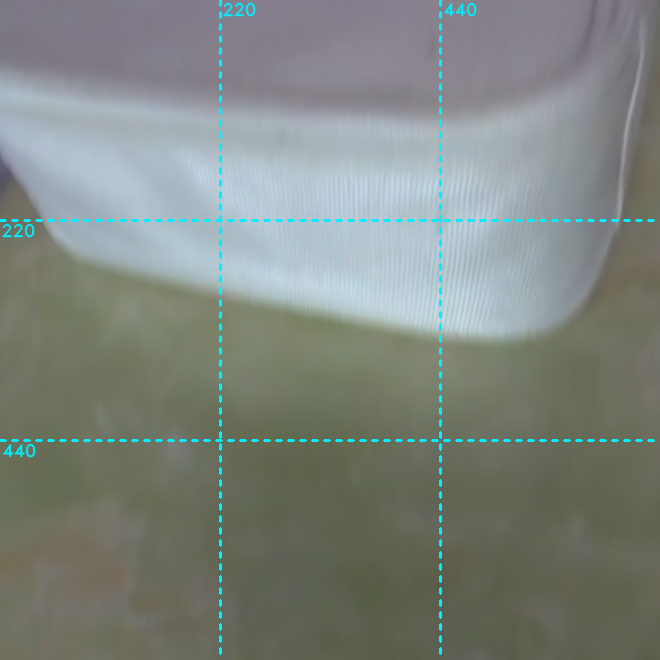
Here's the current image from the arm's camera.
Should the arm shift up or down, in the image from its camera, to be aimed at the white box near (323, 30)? Up.
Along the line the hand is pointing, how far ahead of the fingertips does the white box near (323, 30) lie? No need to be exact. ~0.13 metres.
